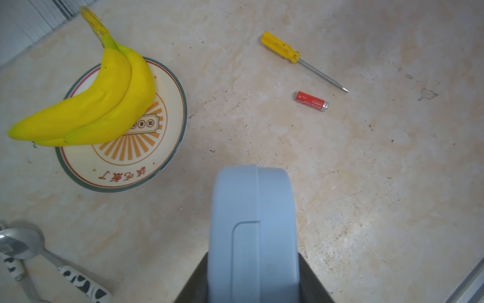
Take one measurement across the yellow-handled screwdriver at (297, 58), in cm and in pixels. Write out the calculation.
Actual size ≈ 15.7 cm
Opposite edges: (262, 36), (348, 91)
Apparent size = √((348 - 262)² + (91 - 36)²) = 102 px
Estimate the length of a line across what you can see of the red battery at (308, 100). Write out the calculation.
Actual size ≈ 4.7 cm
Opposite edges: (297, 96), (327, 107)
Apparent size = √((327 - 297)² + (107 - 96)²) = 32 px
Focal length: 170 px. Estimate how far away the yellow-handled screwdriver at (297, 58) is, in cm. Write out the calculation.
Distance = focal length × actual size / apparent size = 170 × 15.7 / 102 = 26.2 cm
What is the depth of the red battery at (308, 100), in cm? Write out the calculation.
Distance = focal length × actual size / apparent size = 170 × 4.7 / 32 = 25.0 cm
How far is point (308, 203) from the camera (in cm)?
23.4
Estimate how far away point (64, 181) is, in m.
0.248
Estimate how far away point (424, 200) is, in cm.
23.0
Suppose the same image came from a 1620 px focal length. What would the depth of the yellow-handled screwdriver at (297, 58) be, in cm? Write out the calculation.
Distance = focal length × actual size / apparent size = 1620 × 15.7 / 102 = 249.4 cm
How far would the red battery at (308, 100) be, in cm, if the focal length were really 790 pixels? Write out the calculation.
Distance = focal length × actual size / apparent size = 790 × 4.7 / 32 = 116.0 cm
